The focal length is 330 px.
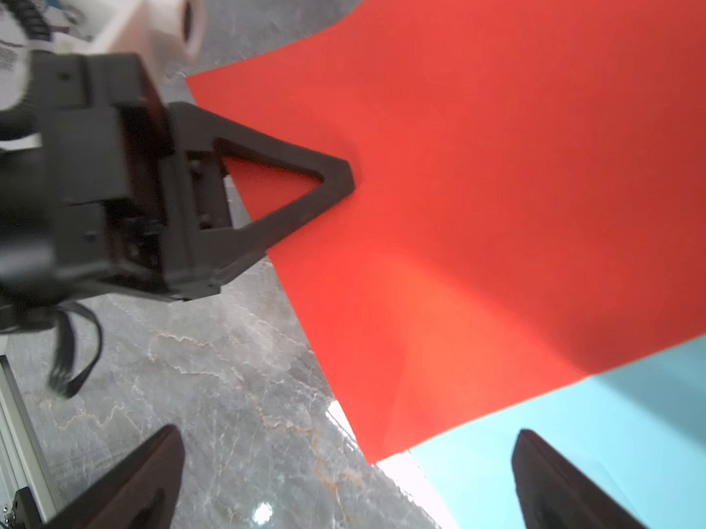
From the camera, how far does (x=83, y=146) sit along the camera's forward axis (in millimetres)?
101

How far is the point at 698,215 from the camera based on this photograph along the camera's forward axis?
108 millimetres

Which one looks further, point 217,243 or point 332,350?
point 332,350

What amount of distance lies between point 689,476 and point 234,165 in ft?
0.658

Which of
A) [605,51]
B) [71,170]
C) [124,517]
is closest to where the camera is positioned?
[124,517]

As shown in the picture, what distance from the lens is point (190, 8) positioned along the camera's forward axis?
15.7cm

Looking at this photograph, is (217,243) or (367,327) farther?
(367,327)

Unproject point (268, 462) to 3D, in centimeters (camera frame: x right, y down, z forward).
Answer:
(-5.1, 11.2, 19.8)

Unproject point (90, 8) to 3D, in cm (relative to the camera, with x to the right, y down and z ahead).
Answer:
(-11.3, -10.2, 13.6)

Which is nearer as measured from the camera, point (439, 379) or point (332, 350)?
point (439, 379)

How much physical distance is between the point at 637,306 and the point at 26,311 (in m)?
0.217

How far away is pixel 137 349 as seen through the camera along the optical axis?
0.276m

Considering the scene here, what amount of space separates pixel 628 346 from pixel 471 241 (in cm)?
6.2

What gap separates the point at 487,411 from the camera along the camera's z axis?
0.446 feet

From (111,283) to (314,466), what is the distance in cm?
13.6

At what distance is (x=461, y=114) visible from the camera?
144 mm

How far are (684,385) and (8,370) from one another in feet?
2.330

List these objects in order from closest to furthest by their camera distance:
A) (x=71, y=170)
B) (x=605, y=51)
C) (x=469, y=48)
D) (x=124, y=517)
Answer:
1. (x=124, y=517)
2. (x=71, y=170)
3. (x=605, y=51)
4. (x=469, y=48)

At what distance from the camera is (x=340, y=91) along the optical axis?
6.79 inches

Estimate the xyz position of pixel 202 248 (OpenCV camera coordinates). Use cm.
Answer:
(-6.0, -0.6, 12.8)

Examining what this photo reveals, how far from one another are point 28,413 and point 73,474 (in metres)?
0.146

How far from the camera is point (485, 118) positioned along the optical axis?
140 millimetres

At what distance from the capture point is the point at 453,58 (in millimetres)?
147
